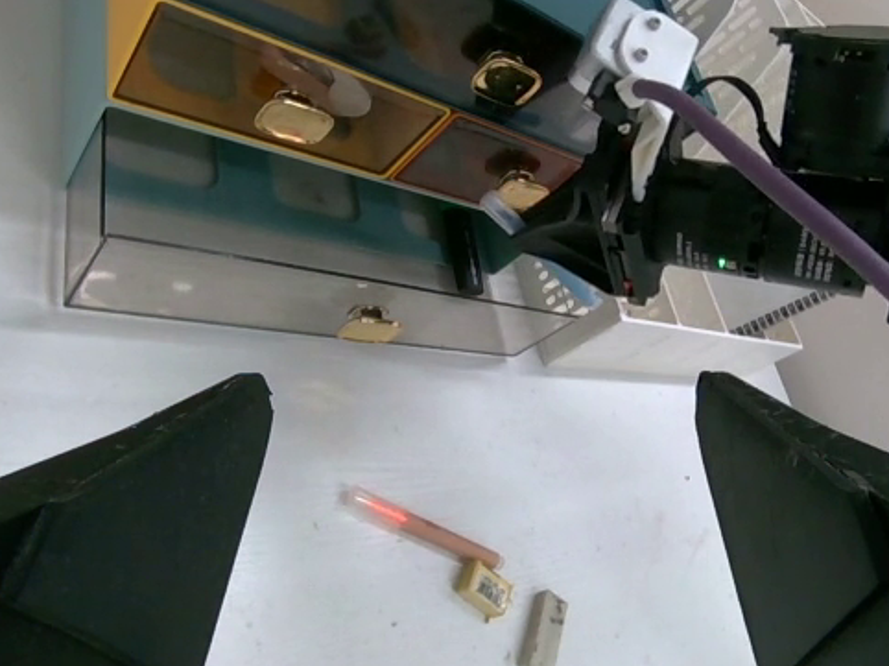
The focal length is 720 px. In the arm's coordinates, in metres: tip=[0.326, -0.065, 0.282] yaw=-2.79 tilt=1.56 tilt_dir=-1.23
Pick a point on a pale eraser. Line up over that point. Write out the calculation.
Pale eraser: pixel (546, 622)
Spot straight below the gripper: (92, 641)
Error right in the image ≈ 0.270 m
Error up in the image ≈ 0.052 m
Image right, in the arm's axes = (cos(yaw), sin(yaw)) = (cos(-2.79), sin(-2.79)) = (-0.939, -0.344)
Image up, in the arm's axes = (-sin(yaw), cos(yaw)) = (0.344, -0.939)
Move = error right · image right + error up · image up = 0.270 · (-0.939, -0.344) + 0.052 · (0.344, -0.939) = (-0.236, -0.142) m
Goal = tip + move = (0.326, -0.065) + (-0.236, -0.142) = (0.090, -0.207) m
Distance to move = √((-0.236)² + (-0.142)²) = 0.275 m
Lined up before the move (within 0.02 m)? 0.275 ≥ 0.02, so no
